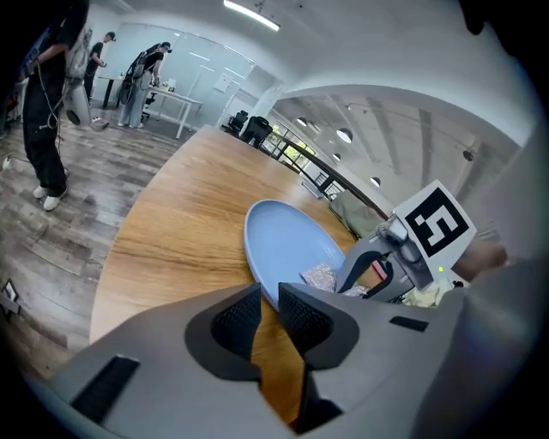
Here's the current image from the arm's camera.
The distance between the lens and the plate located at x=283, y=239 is 210 millimetres.
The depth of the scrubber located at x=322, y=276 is 183 millimetres.
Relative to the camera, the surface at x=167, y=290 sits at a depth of 82 millimetres.
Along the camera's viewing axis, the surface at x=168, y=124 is 2142 millimetres out.
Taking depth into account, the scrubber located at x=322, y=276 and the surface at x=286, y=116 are 6057 millimetres apart.
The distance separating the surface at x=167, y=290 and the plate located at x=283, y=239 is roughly 168 millimetres.
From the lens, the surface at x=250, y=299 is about 87 millimetres away.
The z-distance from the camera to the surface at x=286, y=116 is 4411 millimetres.
